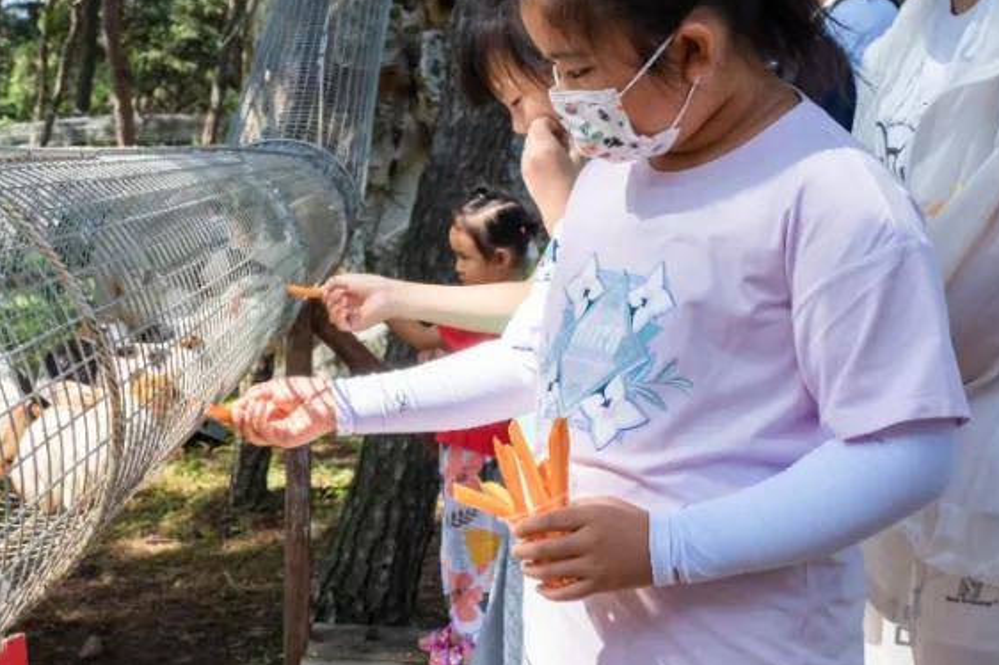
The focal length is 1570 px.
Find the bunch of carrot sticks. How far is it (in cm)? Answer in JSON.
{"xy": [525, 475], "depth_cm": 127.1}
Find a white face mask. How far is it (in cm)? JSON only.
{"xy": [610, 120], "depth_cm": 125.9}
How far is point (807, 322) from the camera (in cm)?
116.5
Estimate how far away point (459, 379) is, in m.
1.55
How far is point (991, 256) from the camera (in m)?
1.36
